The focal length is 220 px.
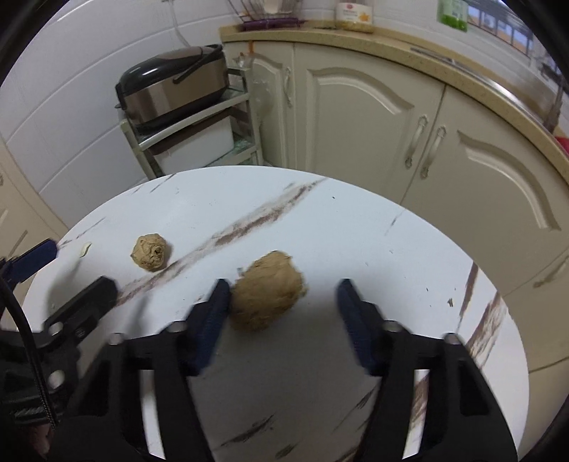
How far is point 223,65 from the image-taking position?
511mm

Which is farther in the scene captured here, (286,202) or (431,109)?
(431,109)

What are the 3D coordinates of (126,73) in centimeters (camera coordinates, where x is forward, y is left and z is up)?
(38.0, 43.7, 44.0)

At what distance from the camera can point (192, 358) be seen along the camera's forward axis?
6.5cm

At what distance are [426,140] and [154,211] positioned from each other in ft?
1.602

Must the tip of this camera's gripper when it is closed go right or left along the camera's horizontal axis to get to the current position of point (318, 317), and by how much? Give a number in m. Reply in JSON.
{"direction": "right", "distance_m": 0.019}

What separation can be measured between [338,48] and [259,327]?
554 millimetres

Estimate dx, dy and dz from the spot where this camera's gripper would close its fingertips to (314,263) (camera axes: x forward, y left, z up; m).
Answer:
(0.004, -0.019, 0.015)

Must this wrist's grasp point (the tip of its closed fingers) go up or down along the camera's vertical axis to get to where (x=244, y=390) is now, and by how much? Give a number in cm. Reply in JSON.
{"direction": "down", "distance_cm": 4.8}

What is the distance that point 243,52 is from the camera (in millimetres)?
597

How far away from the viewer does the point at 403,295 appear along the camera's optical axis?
116 mm

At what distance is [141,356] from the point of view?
0.202ft

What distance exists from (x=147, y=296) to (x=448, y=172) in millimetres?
530

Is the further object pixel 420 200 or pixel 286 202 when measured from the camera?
pixel 420 200

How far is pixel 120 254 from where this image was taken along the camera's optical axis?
144 mm

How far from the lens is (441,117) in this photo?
29.9 centimetres

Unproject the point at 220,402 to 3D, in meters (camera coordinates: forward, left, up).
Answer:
(0.087, 0.033, -0.092)

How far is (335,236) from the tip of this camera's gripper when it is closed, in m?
0.049

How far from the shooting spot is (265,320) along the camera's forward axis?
0.108m

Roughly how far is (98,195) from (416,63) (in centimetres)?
114.1

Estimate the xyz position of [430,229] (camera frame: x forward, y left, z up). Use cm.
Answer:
(14.2, -11.4, 0.0)

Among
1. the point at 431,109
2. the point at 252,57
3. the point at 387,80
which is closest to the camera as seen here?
the point at 431,109

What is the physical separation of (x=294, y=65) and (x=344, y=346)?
66.5 cm

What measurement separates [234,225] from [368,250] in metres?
0.093

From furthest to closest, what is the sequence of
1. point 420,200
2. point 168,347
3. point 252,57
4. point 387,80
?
point 252,57 > point 420,200 > point 387,80 > point 168,347

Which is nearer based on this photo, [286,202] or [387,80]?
[286,202]

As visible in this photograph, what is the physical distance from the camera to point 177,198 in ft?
0.570
